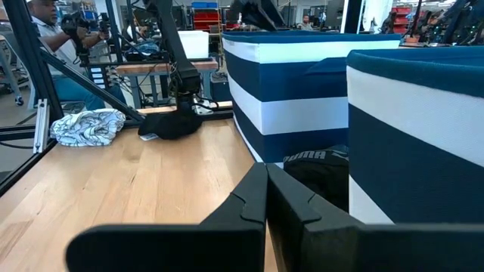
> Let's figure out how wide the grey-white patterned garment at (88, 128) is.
About 95 mm.
